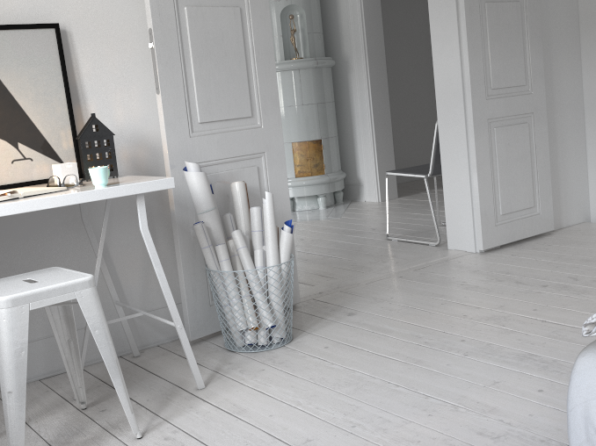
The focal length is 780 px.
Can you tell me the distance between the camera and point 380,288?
13.1 ft

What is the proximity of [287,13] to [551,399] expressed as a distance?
5057mm

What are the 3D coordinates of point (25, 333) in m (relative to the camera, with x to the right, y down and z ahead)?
(-0.78, 0.32, 2.24)

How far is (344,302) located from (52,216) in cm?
145

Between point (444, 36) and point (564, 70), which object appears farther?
point (564, 70)

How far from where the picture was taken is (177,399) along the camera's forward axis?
2.75 m

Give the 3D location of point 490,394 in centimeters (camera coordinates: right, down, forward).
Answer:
(62, 55, 252)

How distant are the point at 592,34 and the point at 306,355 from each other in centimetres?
315

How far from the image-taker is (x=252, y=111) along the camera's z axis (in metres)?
3.54

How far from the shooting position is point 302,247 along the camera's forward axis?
531 centimetres

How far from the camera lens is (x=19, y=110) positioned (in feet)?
9.64

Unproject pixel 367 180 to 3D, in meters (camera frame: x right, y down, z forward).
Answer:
(0.63, -0.39, 7.16)

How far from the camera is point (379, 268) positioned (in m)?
4.46

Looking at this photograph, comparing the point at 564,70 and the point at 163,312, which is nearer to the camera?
the point at 163,312

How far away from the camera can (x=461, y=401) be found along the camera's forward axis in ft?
8.15

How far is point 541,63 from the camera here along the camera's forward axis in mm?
4733

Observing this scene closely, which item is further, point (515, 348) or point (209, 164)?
point (209, 164)

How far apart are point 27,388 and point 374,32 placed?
16.0 feet

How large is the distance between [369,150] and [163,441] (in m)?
4.94

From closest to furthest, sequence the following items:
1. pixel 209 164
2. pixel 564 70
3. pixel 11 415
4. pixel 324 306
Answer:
1. pixel 11 415
2. pixel 209 164
3. pixel 324 306
4. pixel 564 70

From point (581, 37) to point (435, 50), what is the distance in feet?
3.77

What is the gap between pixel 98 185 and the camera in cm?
258

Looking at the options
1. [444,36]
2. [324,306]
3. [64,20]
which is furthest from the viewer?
[444,36]
